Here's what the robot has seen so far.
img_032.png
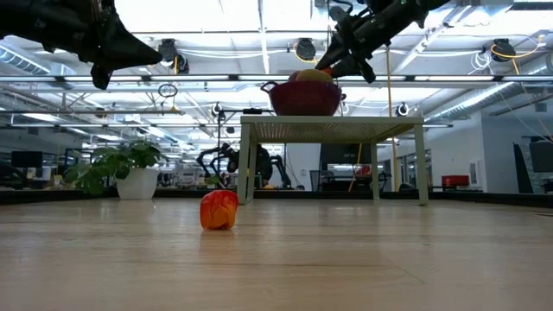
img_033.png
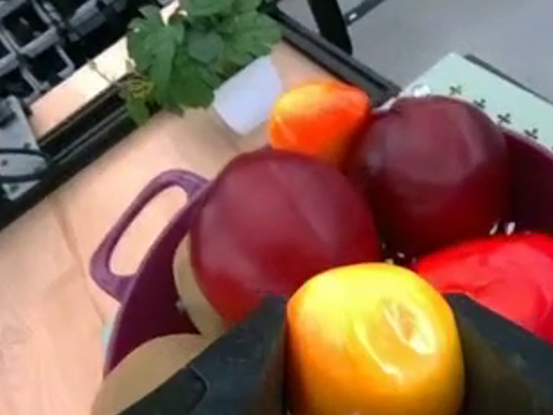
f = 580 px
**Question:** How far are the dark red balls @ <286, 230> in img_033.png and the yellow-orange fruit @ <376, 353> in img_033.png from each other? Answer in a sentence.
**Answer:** They're about 0.052m apart.

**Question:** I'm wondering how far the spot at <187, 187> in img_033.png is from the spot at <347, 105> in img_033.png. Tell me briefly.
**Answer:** About 0.072m.

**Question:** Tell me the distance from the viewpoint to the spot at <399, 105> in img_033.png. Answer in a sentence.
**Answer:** That's 0.166m.

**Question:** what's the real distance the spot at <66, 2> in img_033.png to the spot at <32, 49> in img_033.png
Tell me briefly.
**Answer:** Straight line: 0.216m.

